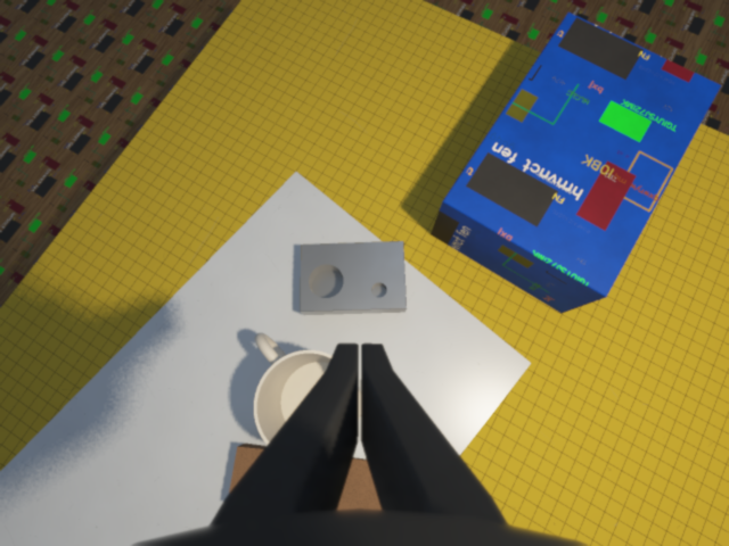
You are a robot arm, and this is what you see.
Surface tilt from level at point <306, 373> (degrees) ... 1
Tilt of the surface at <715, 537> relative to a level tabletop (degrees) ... 0
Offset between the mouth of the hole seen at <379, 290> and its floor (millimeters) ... 14
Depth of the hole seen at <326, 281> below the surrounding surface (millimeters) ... 23
